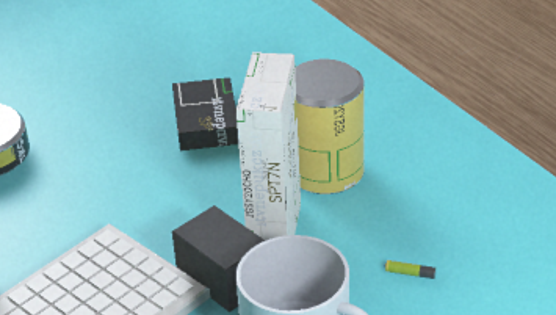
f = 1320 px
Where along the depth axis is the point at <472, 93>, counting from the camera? 2.39 meters
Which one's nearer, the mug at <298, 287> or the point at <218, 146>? The mug at <298, 287>
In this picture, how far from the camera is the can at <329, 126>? 1.19 meters
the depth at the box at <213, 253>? 1.12 meters
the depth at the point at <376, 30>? 2.56 meters
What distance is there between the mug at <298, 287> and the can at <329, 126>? 0.16 meters
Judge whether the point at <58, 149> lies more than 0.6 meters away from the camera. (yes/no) Yes
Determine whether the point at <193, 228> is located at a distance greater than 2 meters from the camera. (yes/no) No
